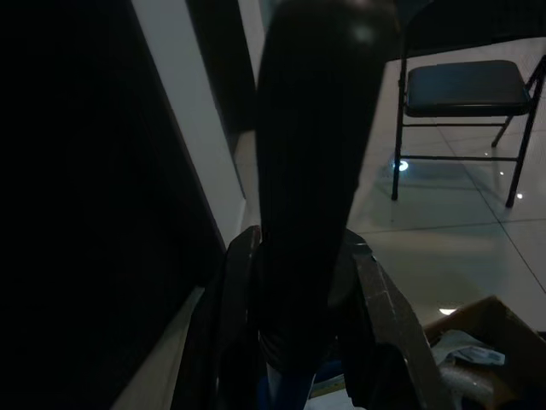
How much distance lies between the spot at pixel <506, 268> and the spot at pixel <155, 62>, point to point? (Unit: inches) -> about 40.9 inches
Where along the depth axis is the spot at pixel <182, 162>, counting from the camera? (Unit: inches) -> about 31.2 inches
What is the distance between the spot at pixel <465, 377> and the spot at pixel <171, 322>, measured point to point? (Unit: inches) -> about 29.6 inches
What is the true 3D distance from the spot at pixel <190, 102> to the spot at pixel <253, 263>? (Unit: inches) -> about 32.4 inches
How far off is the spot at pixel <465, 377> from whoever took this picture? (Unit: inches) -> about 27.1 inches
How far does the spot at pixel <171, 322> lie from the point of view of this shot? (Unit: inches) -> about 39.1 inches
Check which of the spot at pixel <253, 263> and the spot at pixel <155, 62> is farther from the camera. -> the spot at pixel <155, 62>
